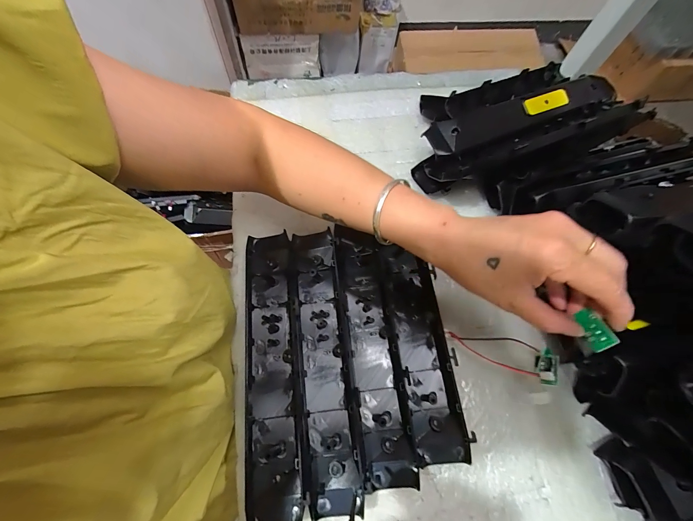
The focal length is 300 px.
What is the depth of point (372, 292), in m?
0.307
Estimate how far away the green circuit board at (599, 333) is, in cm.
21.4
